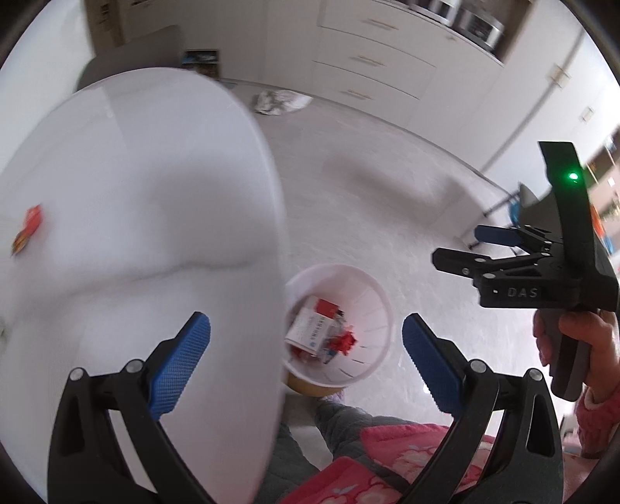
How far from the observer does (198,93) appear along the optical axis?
1.142ft

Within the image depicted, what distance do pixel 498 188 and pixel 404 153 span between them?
41.39 inches

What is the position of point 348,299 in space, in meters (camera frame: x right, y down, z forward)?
(0.109, 0.119, 0.590)

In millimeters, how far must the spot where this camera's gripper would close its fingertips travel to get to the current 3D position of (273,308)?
96

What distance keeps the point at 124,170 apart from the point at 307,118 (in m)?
1.49

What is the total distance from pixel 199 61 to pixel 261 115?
0.99 m

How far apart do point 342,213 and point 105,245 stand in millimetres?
1079

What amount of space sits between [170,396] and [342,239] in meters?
1.09

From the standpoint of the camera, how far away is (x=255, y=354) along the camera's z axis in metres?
0.20

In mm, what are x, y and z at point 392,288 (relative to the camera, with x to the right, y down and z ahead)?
(405, 169, 1059)

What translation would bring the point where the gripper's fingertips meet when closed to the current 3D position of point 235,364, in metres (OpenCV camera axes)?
(-0.064, 0.067, 0.063)

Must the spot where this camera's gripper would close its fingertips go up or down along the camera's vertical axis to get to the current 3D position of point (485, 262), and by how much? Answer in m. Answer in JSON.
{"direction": "up", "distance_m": 0.028}

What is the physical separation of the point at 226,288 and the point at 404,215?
1225 millimetres

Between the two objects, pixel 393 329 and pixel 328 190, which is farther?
pixel 328 190

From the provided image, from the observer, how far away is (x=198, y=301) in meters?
0.21

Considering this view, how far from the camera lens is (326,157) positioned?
4.377 ft

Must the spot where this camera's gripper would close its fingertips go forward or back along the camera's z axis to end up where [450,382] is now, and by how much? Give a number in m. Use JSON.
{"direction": "back", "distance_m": 0.068}

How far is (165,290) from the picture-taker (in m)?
0.21

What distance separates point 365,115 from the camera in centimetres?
160.8

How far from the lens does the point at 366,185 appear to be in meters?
1.29

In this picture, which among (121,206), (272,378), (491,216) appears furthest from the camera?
(491,216)

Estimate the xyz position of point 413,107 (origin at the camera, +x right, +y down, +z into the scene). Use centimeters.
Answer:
(77.5, -104.0, 135.8)

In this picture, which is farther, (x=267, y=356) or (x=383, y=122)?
(x=383, y=122)

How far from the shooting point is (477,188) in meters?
1.50

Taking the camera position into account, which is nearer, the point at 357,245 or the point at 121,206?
the point at 121,206

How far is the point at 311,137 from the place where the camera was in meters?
1.39

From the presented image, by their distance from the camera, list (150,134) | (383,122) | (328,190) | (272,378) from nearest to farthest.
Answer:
(272,378) < (150,134) < (328,190) < (383,122)
